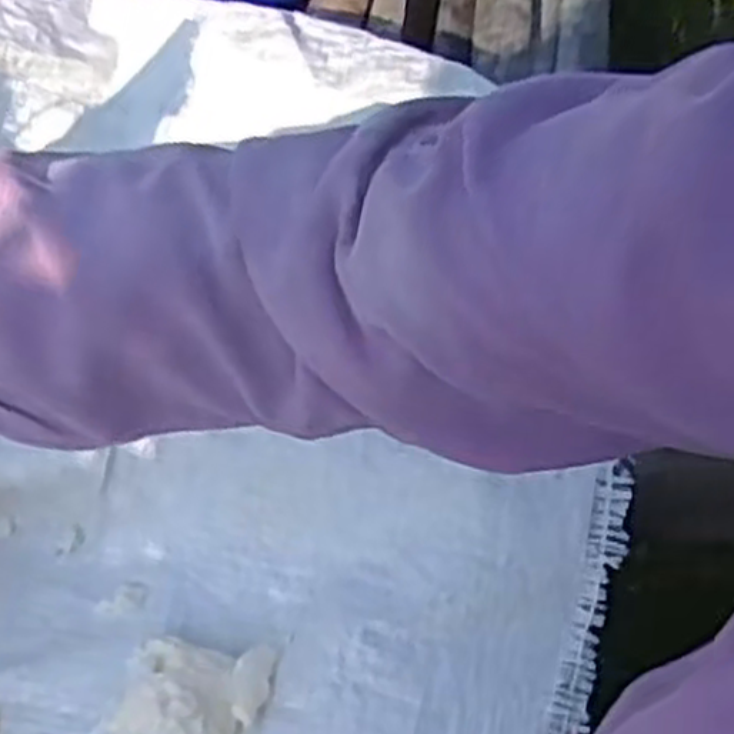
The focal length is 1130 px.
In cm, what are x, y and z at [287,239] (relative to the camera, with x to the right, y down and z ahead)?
(-2.2, -3.6, 32.1)

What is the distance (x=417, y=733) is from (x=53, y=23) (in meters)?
0.48

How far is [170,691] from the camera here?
48.5 centimetres

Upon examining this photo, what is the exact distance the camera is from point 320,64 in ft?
2.23

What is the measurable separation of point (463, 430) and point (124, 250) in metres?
0.11

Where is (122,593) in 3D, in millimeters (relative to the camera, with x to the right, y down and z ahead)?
(-119, 110, 550)

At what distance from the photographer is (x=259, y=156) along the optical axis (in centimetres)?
35.4

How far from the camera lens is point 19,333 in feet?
1.15

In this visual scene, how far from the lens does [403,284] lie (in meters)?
0.29

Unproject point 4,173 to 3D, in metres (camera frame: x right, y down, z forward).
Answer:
(-0.110, -0.059, 0.350)

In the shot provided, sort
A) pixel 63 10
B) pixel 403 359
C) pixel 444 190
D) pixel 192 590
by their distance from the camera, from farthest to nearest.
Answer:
pixel 63 10 > pixel 192 590 > pixel 403 359 > pixel 444 190

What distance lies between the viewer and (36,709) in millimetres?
528

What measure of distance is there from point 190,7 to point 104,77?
7.1 centimetres

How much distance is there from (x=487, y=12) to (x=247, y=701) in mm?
523

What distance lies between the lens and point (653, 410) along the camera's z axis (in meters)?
0.27

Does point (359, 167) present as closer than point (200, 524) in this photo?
Yes

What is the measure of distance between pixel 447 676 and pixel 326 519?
0.10m

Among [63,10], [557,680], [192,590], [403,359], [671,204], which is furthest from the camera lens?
[63,10]

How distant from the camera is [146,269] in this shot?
0.34 meters

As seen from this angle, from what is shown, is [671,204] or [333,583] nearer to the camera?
[671,204]

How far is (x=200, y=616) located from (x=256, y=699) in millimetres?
60

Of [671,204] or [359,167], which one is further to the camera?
[359,167]

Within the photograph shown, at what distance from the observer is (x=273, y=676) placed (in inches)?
20.06
